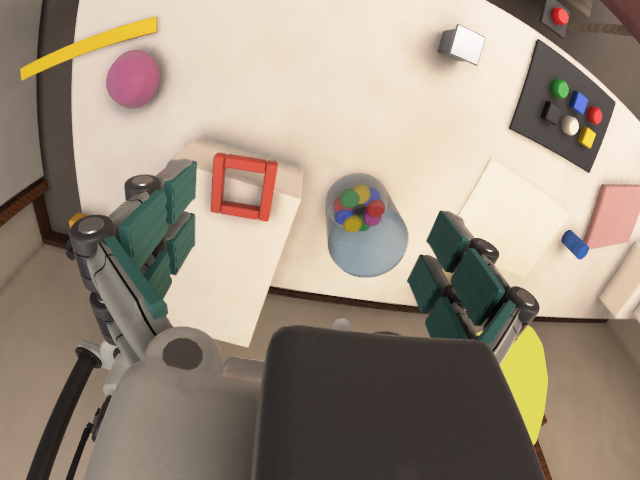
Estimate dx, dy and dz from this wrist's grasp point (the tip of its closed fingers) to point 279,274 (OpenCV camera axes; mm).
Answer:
(-86, 82, 509)

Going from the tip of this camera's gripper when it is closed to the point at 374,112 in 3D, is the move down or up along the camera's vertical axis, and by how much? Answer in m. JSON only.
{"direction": "up", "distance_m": 0.209}

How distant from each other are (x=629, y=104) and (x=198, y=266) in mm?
2418

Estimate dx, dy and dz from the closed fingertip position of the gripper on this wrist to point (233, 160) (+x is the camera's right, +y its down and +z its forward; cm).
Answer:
(-10.7, -9.5, 21.8)

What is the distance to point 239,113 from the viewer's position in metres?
0.470

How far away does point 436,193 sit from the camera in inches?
22.06

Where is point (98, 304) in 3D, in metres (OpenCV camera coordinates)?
(-0.074, 0.022, 0.081)

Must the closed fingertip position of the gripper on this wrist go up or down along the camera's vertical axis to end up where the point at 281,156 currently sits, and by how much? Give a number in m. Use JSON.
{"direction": "up", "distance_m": 0.140}

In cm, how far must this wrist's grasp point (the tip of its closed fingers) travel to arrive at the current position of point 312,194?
41.5

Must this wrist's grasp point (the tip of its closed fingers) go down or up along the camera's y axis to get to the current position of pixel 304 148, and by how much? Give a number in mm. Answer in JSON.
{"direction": "up", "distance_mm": 152}

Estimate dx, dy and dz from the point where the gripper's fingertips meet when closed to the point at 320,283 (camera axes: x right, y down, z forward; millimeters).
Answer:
(4, 104, 526)

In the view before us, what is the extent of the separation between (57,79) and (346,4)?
1.575m

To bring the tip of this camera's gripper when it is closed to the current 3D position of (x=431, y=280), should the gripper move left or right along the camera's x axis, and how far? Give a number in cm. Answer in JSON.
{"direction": "right", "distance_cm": 5.9}

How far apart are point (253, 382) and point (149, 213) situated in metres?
0.070

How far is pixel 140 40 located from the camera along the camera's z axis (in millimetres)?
380

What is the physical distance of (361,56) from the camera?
423 millimetres

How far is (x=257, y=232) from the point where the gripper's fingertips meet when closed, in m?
0.311

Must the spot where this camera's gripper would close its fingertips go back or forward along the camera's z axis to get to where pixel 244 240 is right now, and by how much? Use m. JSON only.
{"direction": "forward", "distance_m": 0.305}

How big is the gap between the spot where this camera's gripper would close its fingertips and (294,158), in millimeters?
395

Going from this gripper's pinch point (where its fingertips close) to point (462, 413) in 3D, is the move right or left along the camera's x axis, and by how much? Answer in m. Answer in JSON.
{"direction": "right", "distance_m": 0.018}
